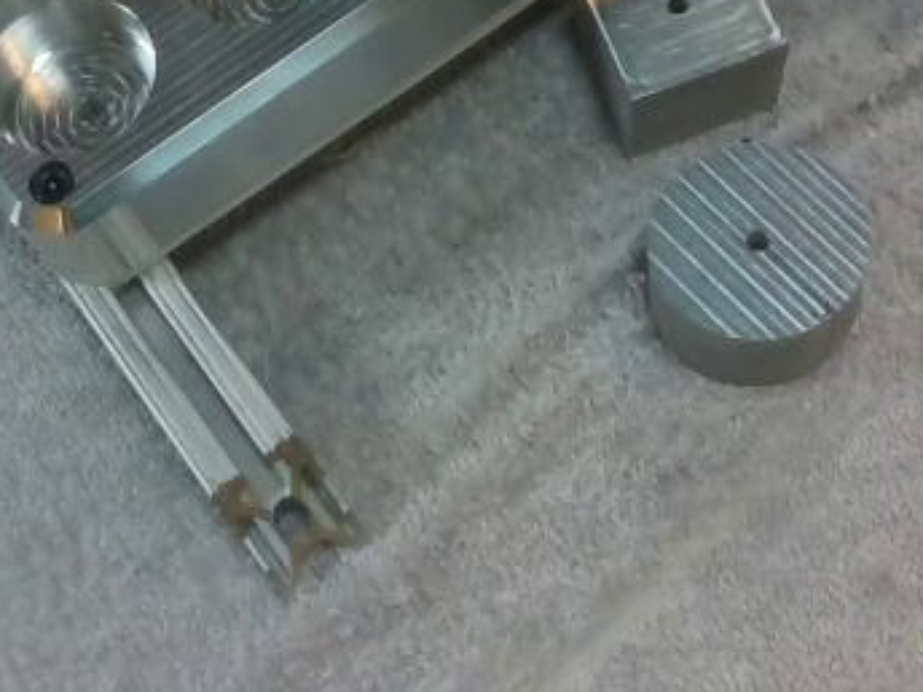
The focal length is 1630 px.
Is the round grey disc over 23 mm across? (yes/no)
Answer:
yes
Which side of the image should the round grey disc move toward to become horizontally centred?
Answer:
left
